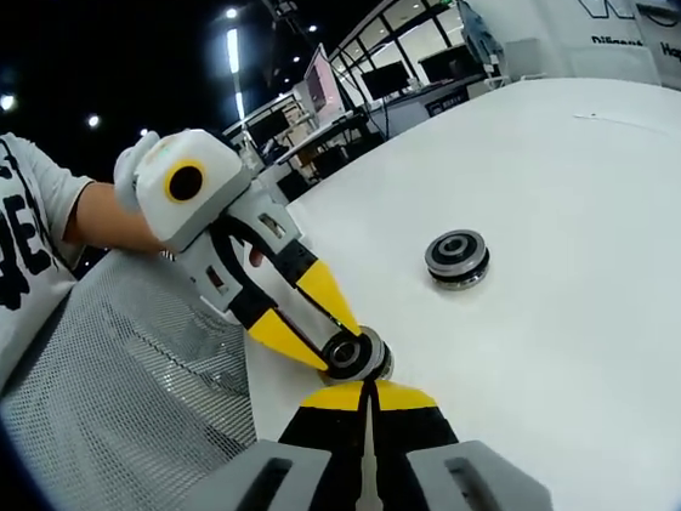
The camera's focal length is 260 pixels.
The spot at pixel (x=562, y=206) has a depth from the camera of 5.7 inches.
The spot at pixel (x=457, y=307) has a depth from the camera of 5.6 inches.
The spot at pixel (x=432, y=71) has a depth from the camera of 93.5 inches.
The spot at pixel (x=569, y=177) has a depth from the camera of 6.3 inches.
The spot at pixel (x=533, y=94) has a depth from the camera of 17.5 inches.
